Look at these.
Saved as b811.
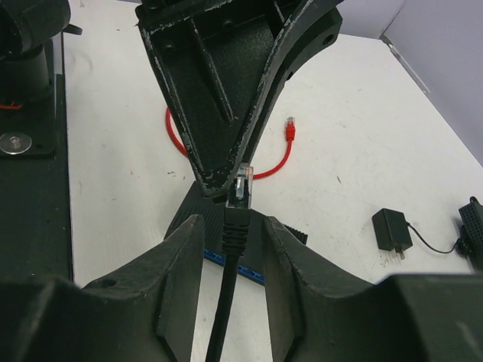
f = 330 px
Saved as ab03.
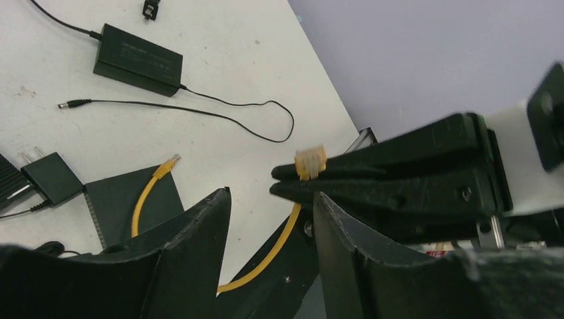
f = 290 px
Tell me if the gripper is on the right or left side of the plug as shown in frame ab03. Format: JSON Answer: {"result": "right"}
